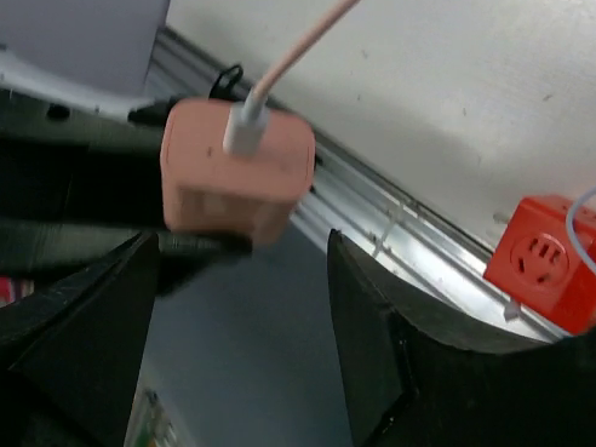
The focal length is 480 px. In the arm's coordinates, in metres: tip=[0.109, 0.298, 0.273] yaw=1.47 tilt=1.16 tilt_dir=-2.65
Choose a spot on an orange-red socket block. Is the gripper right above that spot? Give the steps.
Orange-red socket block: at (534, 264)
Where the gripper would land: (280, 238)
Gap right in the picture ≈ 0.002 m
Gap up in the picture ≈ -0.029 m
Picture right, in the arm's axes = (cos(yaw), sin(yaw)) = (cos(1.47), sin(1.47)) = (0.101, 0.995)
Picture up, in the arm's axes = (-sin(yaw), cos(yaw)) = (-0.995, 0.101)
Move = gap right * picture right + gap up * picture up = 0.002 * (0.101, 0.995) + (-0.029) * (-0.995, 0.101) = (0.029, -0.001) m
Target = tip + move = (0.109, 0.298) + (0.029, -0.001) = (0.138, 0.297) m
Length of the move = sqrt(0.029^2 + (-0.001)^2) = 0.029 m
Lined up (within 0.02 m)? 0.029 >= 0.02, so no
